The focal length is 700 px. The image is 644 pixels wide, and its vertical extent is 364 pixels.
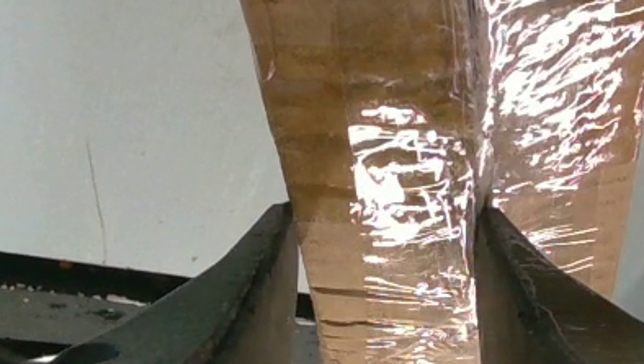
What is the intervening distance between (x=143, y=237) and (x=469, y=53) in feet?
0.90

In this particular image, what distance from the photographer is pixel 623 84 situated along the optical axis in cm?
12.9

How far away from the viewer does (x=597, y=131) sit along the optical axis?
135 millimetres

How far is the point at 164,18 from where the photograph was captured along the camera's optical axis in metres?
0.29

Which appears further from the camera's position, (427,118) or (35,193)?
(35,193)

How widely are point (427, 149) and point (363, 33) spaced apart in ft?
0.09

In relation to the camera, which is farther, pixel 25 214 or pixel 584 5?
pixel 25 214

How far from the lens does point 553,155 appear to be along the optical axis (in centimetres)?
13.7

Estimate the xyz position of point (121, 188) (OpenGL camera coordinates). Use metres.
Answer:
(-0.093, -0.002, -0.343)

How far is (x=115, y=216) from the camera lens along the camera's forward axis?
0.35 metres

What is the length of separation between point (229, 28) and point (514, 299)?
0.23 metres

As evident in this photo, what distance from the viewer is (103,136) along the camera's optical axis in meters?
0.32

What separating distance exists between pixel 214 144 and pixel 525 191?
0.21 metres

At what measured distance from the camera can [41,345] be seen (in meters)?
0.40

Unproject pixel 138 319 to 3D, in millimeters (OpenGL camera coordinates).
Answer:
(-23, -17, -92)

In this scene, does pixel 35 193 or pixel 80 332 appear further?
pixel 80 332

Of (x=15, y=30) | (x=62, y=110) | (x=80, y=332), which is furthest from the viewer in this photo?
(x=80, y=332)

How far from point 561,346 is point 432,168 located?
0.06m

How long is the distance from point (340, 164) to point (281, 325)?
3.4 cm

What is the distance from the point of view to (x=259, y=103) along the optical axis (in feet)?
1.07

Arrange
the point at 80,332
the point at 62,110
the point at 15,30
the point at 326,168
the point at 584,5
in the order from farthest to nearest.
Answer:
the point at 80,332
the point at 62,110
the point at 15,30
the point at 326,168
the point at 584,5

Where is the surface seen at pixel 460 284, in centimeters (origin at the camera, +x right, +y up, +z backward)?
(3.1, -2.3, -15.8)

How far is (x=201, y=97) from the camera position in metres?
0.32
